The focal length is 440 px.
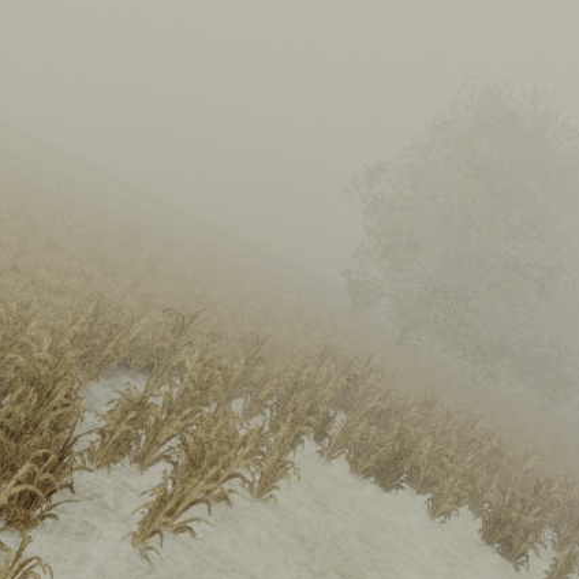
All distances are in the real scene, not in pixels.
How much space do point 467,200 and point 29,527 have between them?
29452mm

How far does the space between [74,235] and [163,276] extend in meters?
3.92

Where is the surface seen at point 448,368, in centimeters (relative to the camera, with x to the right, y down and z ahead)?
(1127, 539, 3191)

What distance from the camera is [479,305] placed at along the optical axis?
29068 mm

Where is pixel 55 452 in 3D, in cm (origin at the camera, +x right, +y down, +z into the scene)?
(-286, 196, 551)

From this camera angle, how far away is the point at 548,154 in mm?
23183

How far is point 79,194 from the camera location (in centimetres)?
2605

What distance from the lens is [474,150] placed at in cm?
2450

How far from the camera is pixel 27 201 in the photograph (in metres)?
18.8

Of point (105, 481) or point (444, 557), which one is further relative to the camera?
point (444, 557)

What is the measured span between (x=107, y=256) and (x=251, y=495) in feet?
35.1

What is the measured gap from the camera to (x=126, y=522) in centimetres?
690

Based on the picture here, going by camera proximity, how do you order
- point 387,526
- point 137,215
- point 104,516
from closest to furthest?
point 104,516, point 387,526, point 137,215

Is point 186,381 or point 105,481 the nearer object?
point 105,481

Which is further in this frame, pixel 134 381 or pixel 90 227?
pixel 90 227

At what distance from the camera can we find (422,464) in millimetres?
11988

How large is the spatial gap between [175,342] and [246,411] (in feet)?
8.30

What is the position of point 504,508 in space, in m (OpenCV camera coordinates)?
(5.27, 5.30, 11.41)

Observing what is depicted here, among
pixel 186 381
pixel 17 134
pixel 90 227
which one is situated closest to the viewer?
pixel 186 381

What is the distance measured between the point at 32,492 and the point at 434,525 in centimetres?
920

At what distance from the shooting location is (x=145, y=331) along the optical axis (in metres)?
12.2
